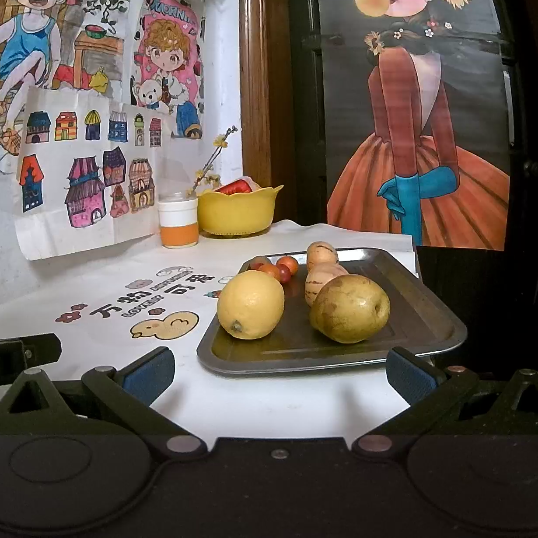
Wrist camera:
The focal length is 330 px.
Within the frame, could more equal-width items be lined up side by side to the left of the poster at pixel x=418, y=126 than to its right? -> yes
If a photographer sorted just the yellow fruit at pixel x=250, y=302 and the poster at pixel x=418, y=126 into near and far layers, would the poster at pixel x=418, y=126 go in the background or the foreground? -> the background
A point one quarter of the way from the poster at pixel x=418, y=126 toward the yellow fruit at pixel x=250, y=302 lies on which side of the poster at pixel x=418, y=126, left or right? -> left
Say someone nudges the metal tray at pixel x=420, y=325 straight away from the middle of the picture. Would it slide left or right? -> right
